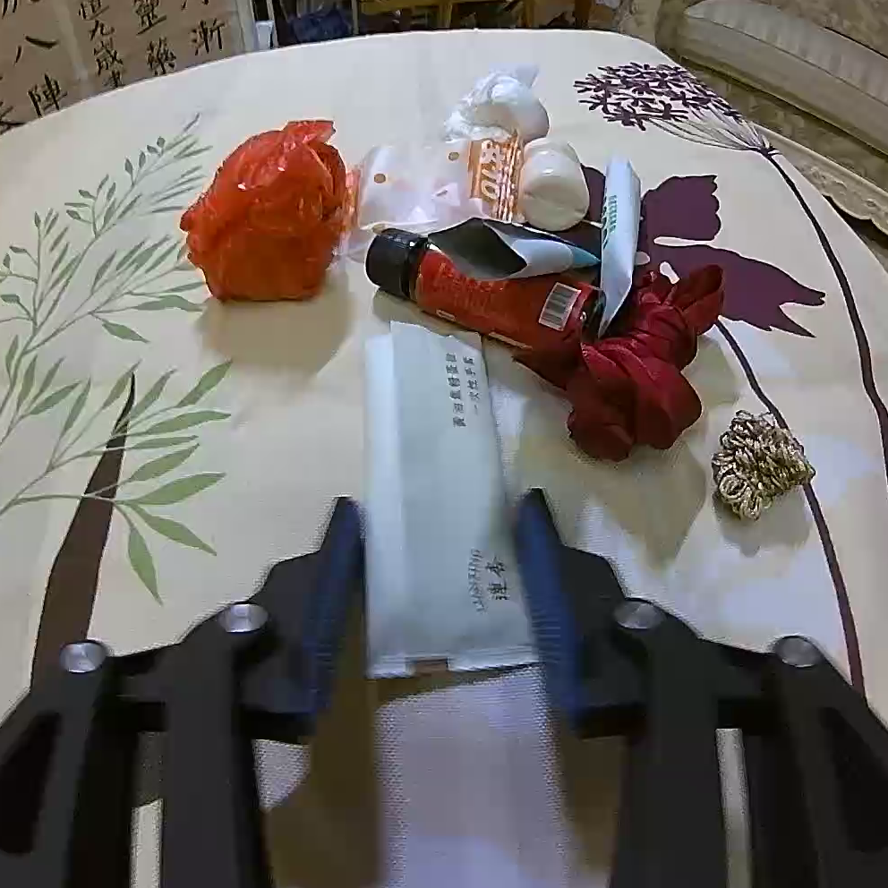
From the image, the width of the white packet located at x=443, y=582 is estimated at 3.2 centimeters.
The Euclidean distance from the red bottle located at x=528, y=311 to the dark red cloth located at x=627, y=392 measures 3.8 centimeters.
